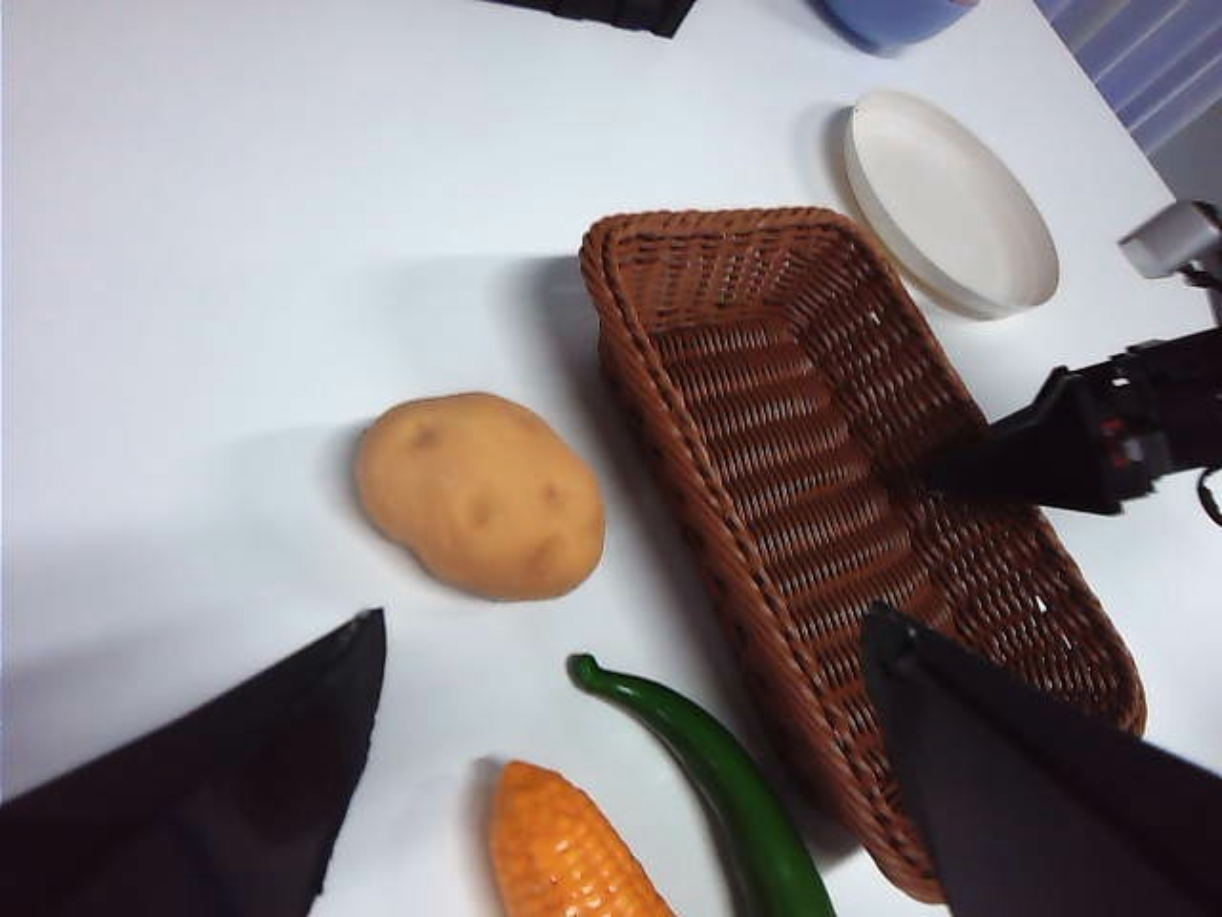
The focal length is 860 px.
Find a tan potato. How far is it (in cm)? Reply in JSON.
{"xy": [468, 478], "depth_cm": 29.2}
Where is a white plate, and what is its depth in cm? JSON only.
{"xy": [944, 201], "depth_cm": 66.7}
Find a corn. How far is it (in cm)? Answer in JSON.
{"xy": [562, 860], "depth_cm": 26.3}
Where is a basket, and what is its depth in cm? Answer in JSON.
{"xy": [791, 392], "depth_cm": 45.2}
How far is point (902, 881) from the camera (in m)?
0.284
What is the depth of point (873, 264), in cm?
44.8
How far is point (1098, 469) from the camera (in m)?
0.367
